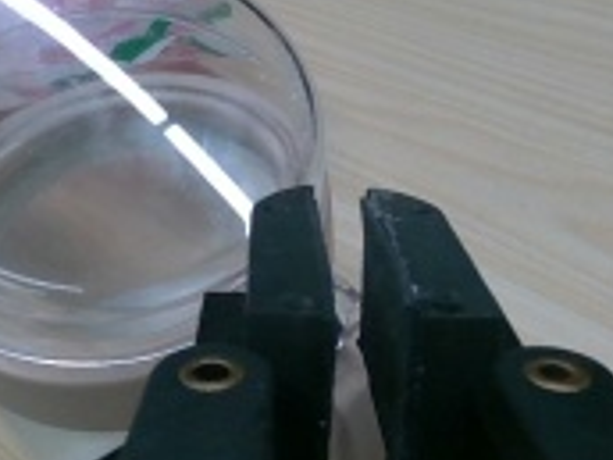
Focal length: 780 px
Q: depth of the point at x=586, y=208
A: 26.2 cm
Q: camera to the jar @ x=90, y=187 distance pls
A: 14.3 cm
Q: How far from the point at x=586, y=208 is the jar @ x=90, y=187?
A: 17.9 cm
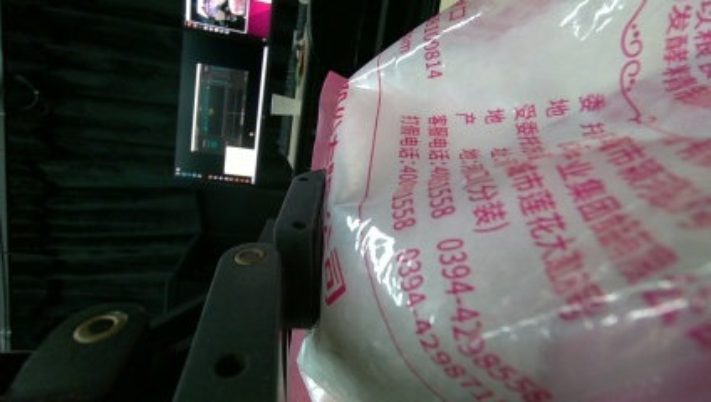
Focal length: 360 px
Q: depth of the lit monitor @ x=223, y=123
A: 172.6 cm
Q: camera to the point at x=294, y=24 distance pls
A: 170.3 cm
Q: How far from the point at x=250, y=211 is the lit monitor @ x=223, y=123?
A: 51.0 cm
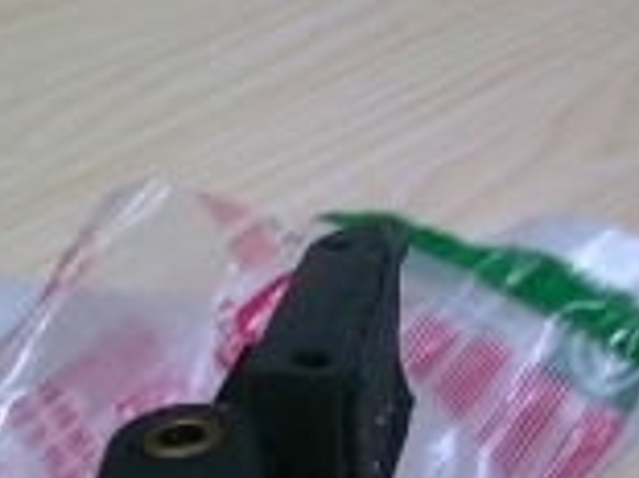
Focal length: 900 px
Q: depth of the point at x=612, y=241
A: 16.7 cm
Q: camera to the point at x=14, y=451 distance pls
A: 16.1 cm
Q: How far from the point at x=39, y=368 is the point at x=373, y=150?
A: 15.6 cm
